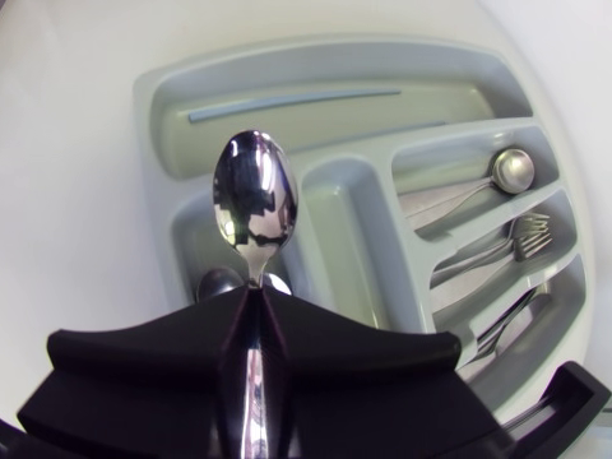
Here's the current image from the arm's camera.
depth from camera for the tray at (334, 70)
7.5 inches

how far away is the surface at (180, 40) from the camera in this shot
7.4 inches

For the log: distance between the surface at (72, 112) and the tray at (334, 70)?
8.0 inches

If you stretched a string from the surface at (332, 304) straight to the surface at (131, 115), how long would it be?
7.0 inches

